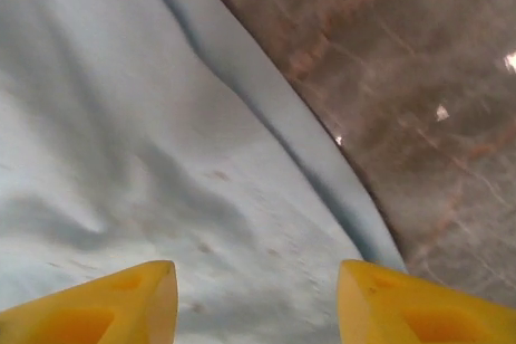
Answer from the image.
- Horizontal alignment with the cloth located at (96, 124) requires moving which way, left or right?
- Left.
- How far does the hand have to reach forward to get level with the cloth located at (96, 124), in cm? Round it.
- Approximately 4 cm.
